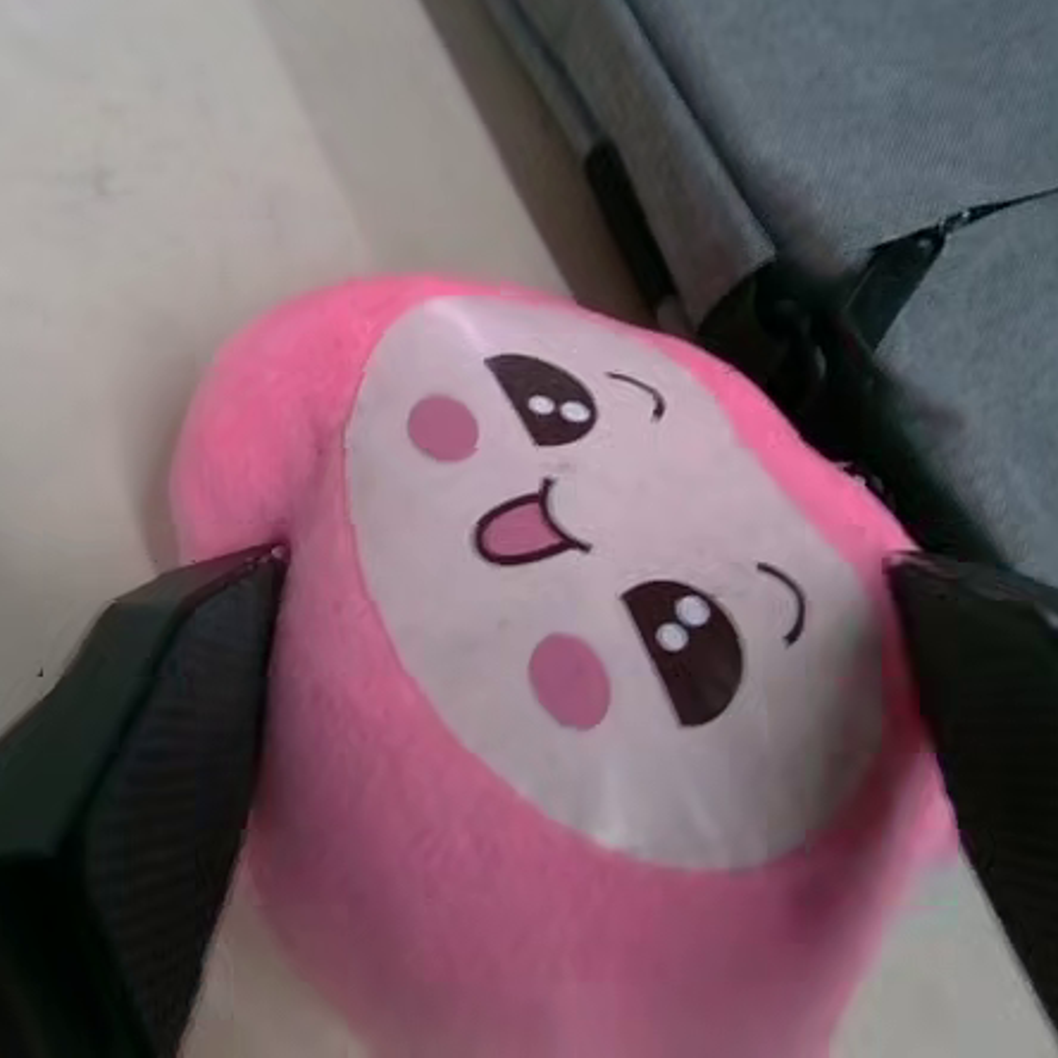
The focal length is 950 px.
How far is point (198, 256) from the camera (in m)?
0.13
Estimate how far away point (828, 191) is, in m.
0.13
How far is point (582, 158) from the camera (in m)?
0.16
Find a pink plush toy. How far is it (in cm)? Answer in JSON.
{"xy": [573, 699], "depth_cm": 8.6}
